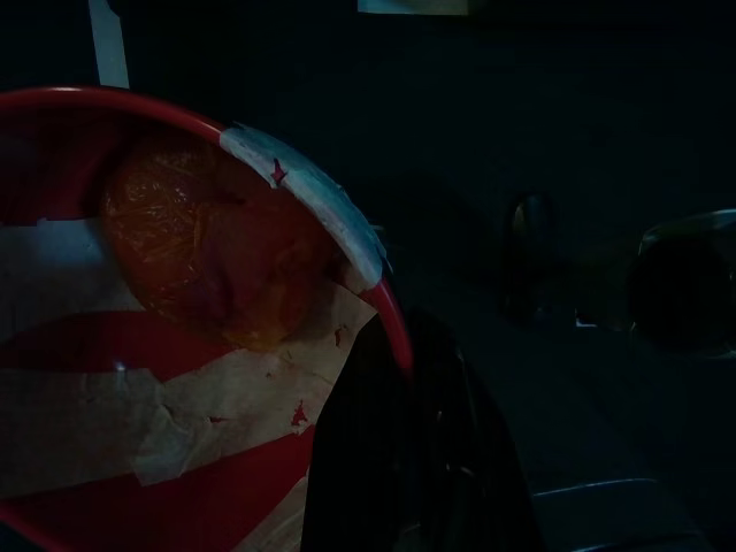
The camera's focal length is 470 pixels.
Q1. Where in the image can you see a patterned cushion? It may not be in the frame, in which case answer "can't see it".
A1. can't see it

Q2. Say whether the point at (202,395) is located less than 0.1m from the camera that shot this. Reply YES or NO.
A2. NO.

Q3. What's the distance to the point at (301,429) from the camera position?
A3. Its depth is about 0.135m.

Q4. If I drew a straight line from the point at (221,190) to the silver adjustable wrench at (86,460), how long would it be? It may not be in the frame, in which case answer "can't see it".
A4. can't see it

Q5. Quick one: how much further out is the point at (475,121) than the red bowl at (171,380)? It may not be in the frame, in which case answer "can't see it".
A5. Around 0.514m deeper.

